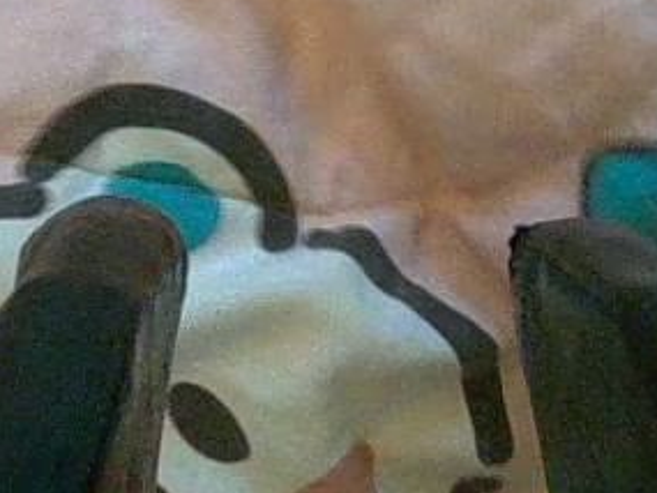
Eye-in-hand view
### Let me know whether point (326, 49) is farther from the camera than 40 centimetres. Answer yes or no.
No.

### Need depth of point (524, 180) from the camera. In cm, please. Tell me briefly.
Looks like 20.4 centimetres.

### Find the distance between point (512, 185) and the camera. In cm, please. Answer in a sentence.
The camera is 20.4 centimetres from point (512, 185).

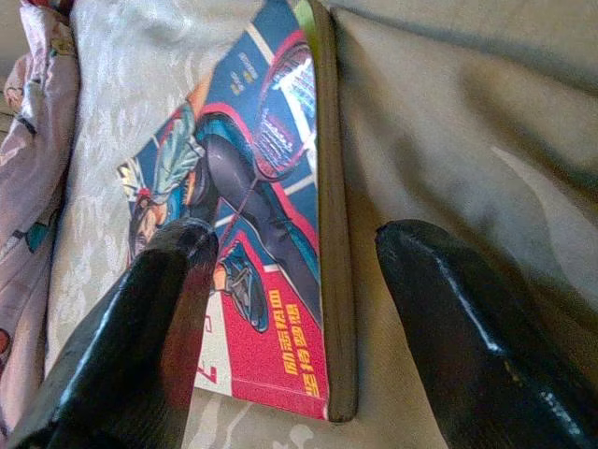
### Let me know whether point (335, 123) is farther from the camera than 25 centimetres. Answer yes or no.
No.

### Need depth of point (562, 340) from the camera. In cm, please. Tell me briefly.
Looks like 7.5 centimetres.

### Find the distance between point (277, 380) and the camera. In cm, please. Answer in a sentence.
The camera is 12.7 centimetres from point (277, 380).

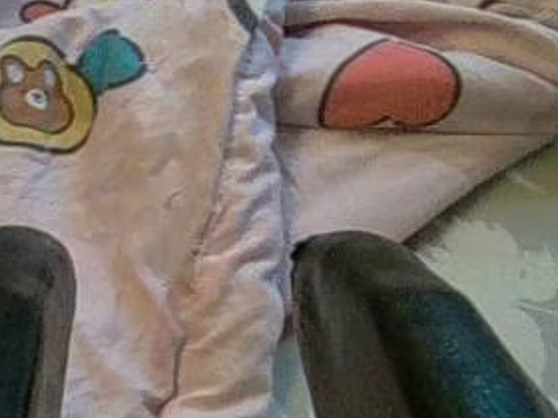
### Let me know whether point (311, 283) is farther from the camera than 21 centimetres. Answer yes or no.
No.

### Need depth of point (278, 132) from the camera. In cm, please. Tell me briefly.
Looks like 42.3 centimetres.

### Find the distance between point (166, 299) and the camera. In cm, please. Answer in a sentence.
The camera is 35.5 centimetres from point (166, 299).

